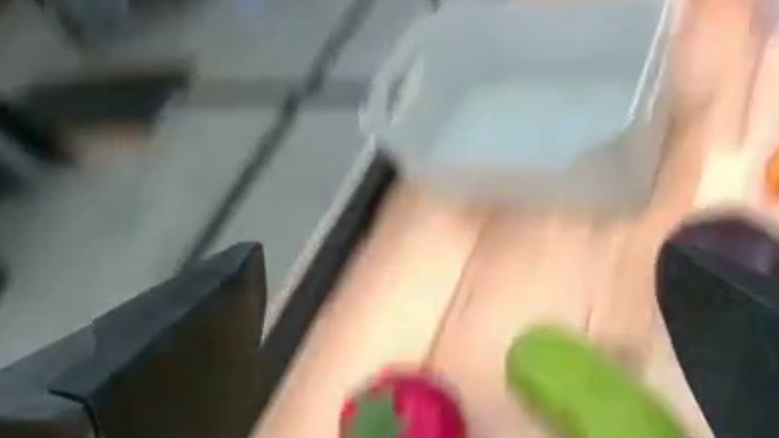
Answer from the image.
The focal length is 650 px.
Operator: To put a marker next to the red toy tomato located at (403,427) on the side nearest the cucumber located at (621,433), should it go on the right or left of the red toy tomato located at (403,427) in the photo?
Robot: right
Operator: Does dragging the cucumber leftward take it away from the middle of the image?
Robot: no
